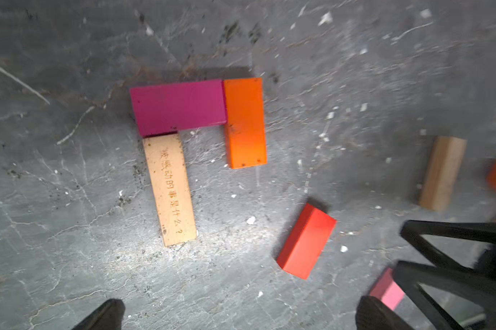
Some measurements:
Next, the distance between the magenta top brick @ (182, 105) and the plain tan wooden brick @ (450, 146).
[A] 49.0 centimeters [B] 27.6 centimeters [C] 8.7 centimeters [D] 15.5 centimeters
[B] 27.6 centimeters
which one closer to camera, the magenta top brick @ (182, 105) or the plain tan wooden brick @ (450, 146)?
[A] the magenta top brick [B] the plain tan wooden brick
[A] the magenta top brick
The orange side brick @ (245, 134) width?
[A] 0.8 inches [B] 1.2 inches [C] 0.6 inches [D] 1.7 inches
[B] 1.2 inches
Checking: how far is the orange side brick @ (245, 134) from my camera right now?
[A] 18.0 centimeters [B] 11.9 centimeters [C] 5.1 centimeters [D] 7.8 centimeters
[A] 18.0 centimeters
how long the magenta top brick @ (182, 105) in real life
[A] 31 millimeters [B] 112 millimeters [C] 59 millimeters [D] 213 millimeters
[C] 59 millimeters
